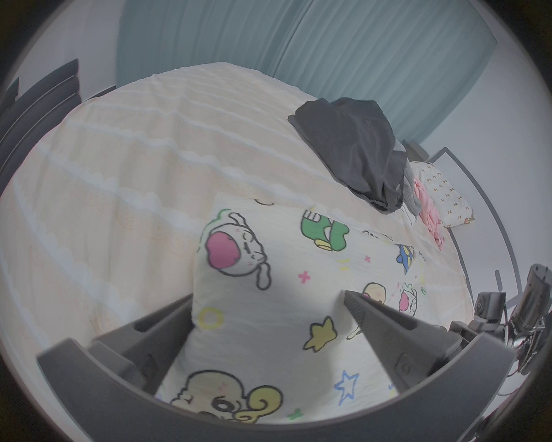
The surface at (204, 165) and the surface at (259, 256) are 0.124 meters apart.
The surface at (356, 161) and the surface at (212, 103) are 0.296 meters apart.
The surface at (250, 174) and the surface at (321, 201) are 0.098 meters apart.
